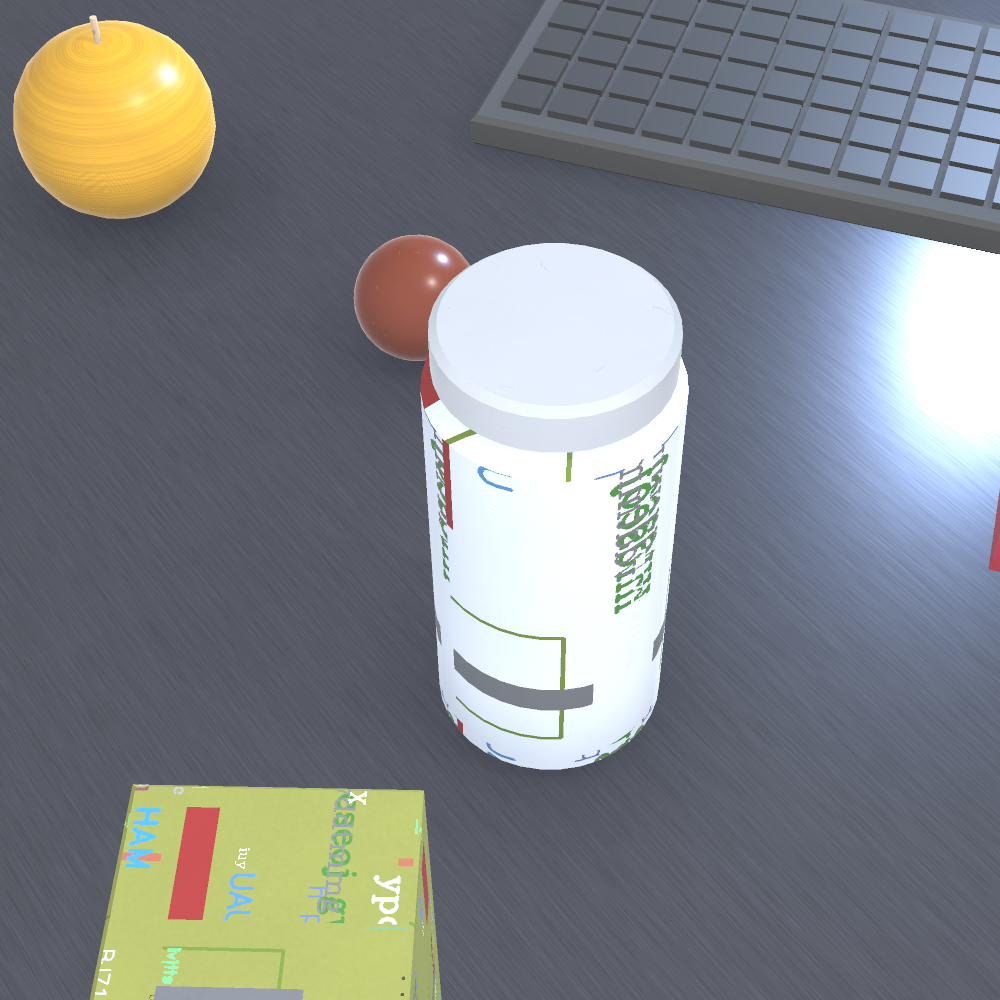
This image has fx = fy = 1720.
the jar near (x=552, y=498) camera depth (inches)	15.5
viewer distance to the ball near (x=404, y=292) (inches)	22.3
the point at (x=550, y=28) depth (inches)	27.6
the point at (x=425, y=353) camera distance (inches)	22.8
